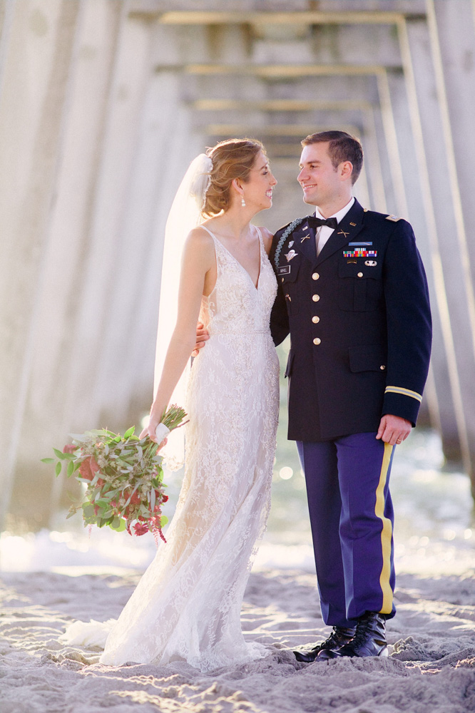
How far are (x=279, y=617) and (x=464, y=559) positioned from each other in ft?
14.6

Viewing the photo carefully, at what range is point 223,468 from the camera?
7.95 m

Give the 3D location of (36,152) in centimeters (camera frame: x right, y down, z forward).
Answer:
(-168, -170, 1445)

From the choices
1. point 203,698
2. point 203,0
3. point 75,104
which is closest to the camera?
point 203,698

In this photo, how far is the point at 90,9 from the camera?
1934cm

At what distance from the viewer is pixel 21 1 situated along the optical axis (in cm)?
1429

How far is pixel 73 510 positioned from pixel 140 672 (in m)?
0.76

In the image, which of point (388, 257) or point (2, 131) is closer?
point (388, 257)

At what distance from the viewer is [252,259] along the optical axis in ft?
27.7

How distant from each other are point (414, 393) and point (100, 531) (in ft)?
33.9

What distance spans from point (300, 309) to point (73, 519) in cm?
1168

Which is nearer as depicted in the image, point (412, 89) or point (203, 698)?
point (203, 698)

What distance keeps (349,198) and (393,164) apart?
95.0 feet

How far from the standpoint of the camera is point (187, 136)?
4118 centimetres

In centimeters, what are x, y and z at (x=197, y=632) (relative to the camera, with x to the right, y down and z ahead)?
(-17, 121, 760)

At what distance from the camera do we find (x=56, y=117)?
1470 cm

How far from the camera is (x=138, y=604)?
25.8 ft

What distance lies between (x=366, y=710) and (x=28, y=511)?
12.5 meters

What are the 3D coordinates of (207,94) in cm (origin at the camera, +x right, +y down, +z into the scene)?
(-59, -524, 3472)

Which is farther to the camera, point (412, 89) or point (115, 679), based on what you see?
point (412, 89)

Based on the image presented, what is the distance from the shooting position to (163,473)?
7.91 meters

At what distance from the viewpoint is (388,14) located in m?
23.9

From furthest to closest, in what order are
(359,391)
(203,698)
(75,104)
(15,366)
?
1. (75,104)
2. (15,366)
3. (359,391)
4. (203,698)
